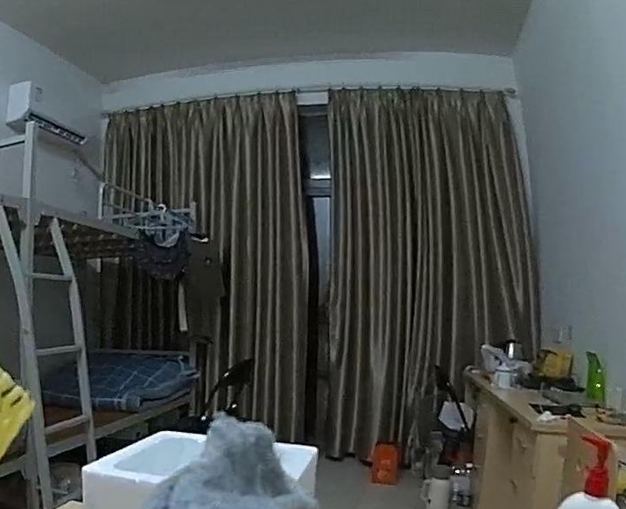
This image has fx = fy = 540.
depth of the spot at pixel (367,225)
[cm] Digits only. 388.1
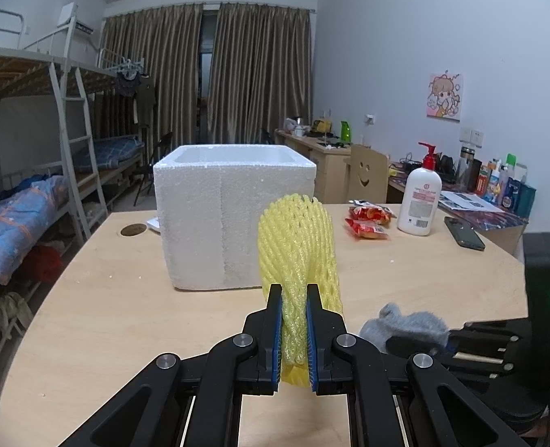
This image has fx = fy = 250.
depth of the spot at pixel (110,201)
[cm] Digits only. 239.7
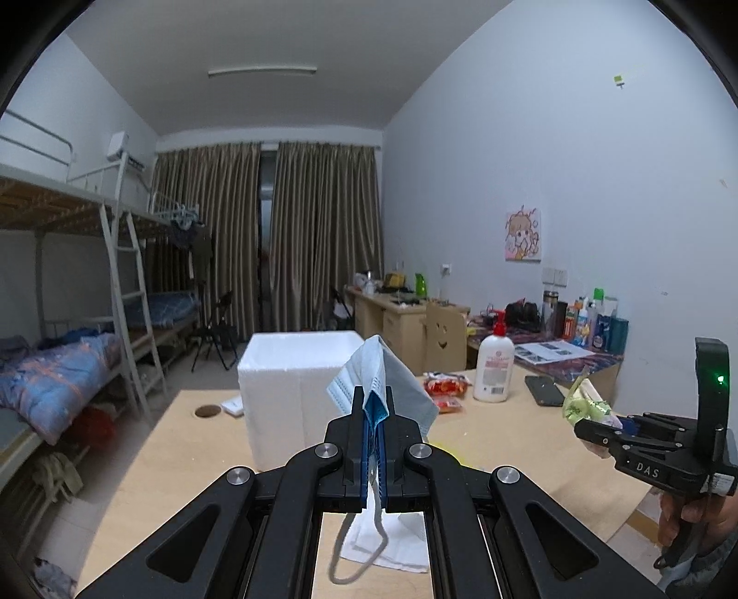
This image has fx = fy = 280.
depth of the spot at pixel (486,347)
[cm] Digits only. 55.5
